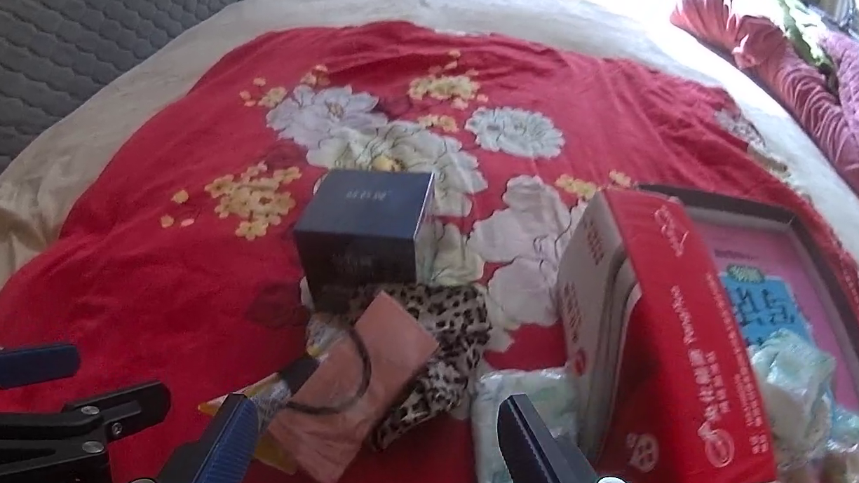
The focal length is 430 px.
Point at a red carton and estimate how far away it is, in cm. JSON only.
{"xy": [671, 340], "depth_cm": 15.6}
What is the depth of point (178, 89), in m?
0.551
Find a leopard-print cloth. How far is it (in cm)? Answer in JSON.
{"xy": [447, 362], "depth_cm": 22.7}
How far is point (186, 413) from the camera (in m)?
0.233
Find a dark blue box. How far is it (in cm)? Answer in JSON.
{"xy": [366, 234], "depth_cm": 24.2}
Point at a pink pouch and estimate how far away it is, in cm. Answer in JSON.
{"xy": [369, 390], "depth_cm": 20.3}
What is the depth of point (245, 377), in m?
0.254
